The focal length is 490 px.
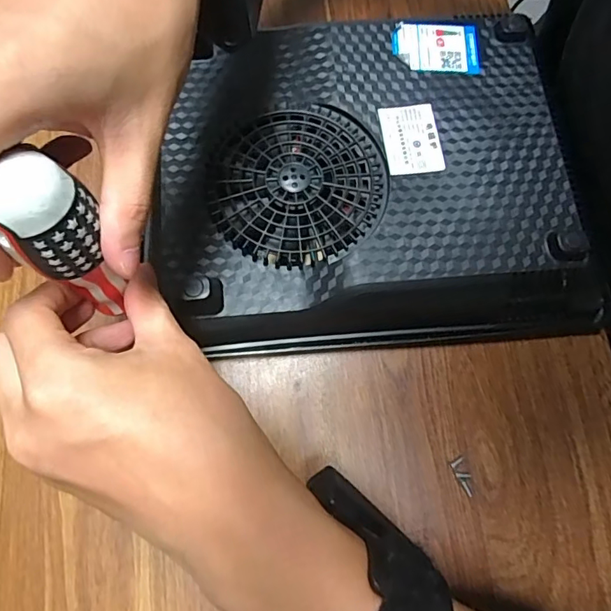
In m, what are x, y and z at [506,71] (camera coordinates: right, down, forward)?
(0.155, -0.181, 0.369)

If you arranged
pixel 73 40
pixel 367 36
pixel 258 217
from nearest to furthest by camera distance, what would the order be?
pixel 73 40
pixel 258 217
pixel 367 36

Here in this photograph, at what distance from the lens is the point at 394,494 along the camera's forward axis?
0.339m

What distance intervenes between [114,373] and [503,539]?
0.283 m

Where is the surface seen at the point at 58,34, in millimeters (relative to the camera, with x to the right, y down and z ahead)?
(-77, -85, 148)

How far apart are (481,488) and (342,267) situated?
0.177 metres

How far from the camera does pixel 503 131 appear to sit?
1.167 ft

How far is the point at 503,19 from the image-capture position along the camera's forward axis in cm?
37.5

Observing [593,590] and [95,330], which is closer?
[95,330]

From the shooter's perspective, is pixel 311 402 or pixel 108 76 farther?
pixel 311 402

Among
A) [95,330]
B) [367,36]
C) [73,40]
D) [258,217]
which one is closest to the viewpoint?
[73,40]

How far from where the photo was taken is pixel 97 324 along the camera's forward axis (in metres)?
0.252

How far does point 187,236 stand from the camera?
336mm

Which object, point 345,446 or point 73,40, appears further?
point 345,446

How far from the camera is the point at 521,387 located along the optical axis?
36.4 centimetres

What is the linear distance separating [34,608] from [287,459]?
0.575 ft

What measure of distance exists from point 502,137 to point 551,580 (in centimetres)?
30.0

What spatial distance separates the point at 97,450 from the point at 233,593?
70 millimetres

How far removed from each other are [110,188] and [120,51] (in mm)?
49

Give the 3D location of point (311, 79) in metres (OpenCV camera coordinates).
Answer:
(0.004, -0.174, 0.367)

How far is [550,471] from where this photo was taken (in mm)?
351

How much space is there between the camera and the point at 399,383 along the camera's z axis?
0.360 metres

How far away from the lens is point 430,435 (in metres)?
0.352
